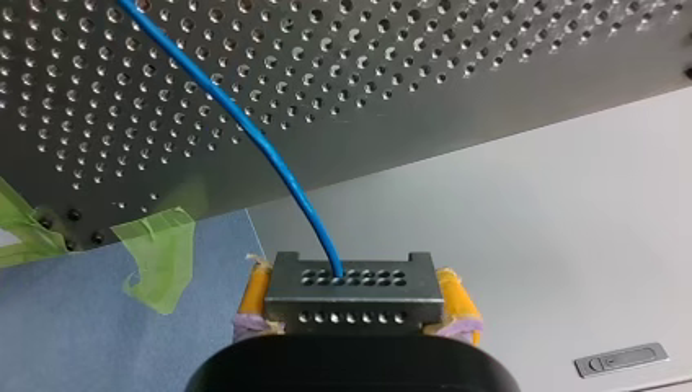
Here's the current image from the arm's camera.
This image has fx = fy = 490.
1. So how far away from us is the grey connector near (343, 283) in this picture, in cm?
Roughly 12.9cm.
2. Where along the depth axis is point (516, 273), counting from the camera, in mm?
Roughly 758mm.
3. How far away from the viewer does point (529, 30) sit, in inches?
Roughly 13.1in.
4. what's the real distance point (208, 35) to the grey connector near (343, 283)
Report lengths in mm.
Roughly 256mm.
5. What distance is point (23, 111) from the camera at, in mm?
Roughly 356mm.
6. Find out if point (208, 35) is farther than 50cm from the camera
No.
